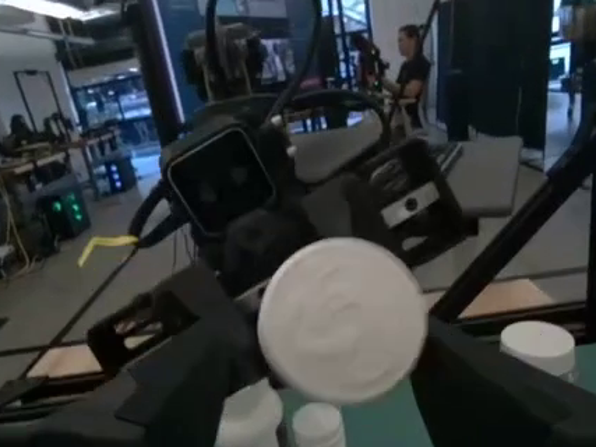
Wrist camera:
Operator: How wide is the cap near <342, 326>, so I know how far to open the claw, in cm? Roughly is fine. Tell me briefly.
Robot: Roughly 3 cm.
Operator: What distance is there between the cap near <342, 326> and the white-capped bottle near <317, 423>, in cm? Roughly is fine. Tell me briefly.
Robot: Somewhere around 28 cm.
